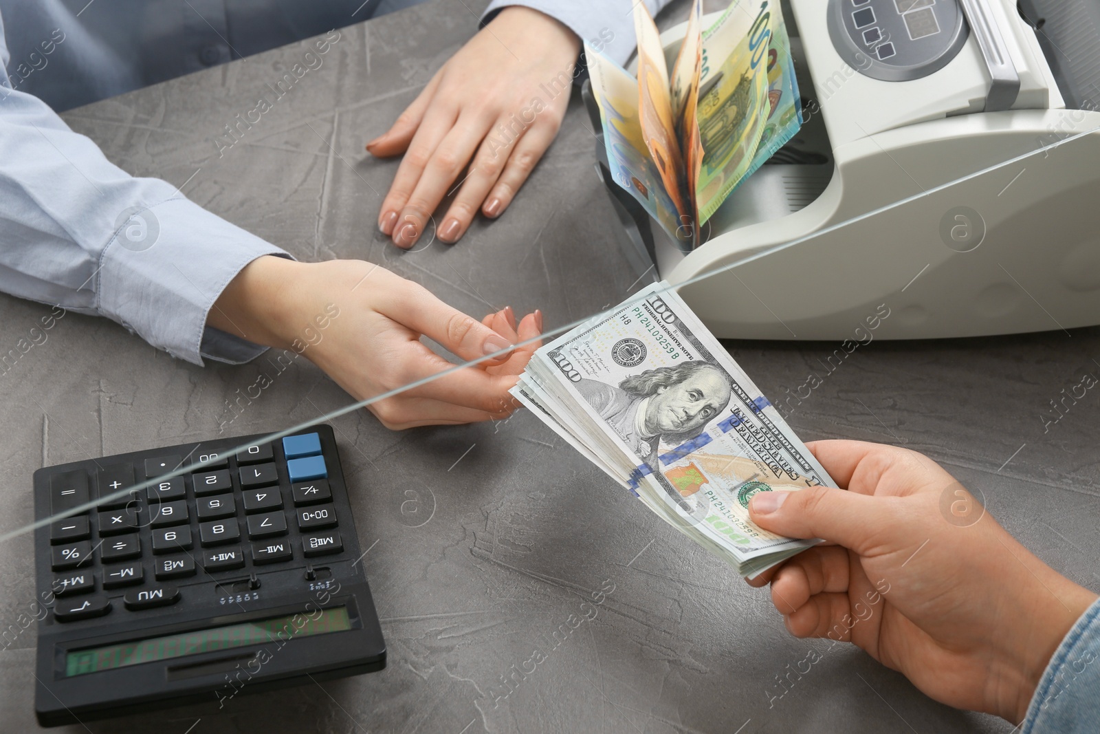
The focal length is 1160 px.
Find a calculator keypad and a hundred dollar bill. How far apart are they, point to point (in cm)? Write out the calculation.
Calculator keypad: pixel (187, 523), depth ≈ 48.2 cm
Hundred dollar bill: pixel (676, 424), depth ≈ 52.4 cm
Gap across the image ≈ 21.1 cm
Depth gap = 52.4 - 48.2 = 4.2 cm
Distance = √(gap across the image² + depth gap²) = √(21.1² + 4.2²) = 21.5 cm
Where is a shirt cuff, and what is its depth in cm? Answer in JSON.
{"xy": [177, 277], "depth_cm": 56.7}
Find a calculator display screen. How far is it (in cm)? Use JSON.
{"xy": [206, 640], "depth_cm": 45.5}
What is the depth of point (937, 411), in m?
0.559
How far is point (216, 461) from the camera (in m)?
0.499
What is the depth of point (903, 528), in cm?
47.0
